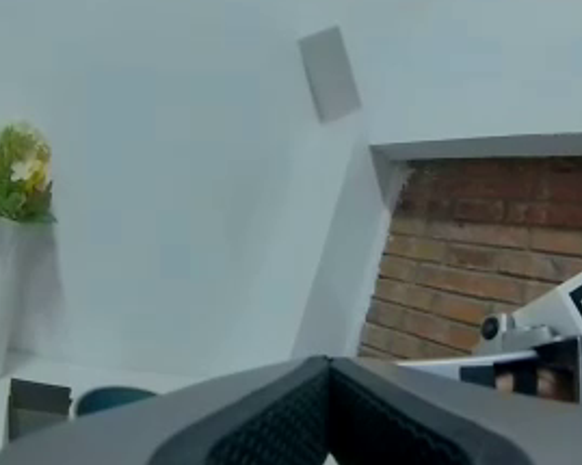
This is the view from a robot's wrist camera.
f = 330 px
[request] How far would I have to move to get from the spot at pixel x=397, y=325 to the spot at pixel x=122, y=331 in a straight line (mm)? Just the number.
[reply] 593
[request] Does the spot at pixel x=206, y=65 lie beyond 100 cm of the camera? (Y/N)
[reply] N
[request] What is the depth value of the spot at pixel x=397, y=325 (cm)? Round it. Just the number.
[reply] 74
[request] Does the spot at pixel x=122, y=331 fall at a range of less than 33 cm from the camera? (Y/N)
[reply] N
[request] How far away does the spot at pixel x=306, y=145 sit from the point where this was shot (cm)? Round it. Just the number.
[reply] 83
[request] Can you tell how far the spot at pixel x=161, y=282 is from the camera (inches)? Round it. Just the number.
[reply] 25
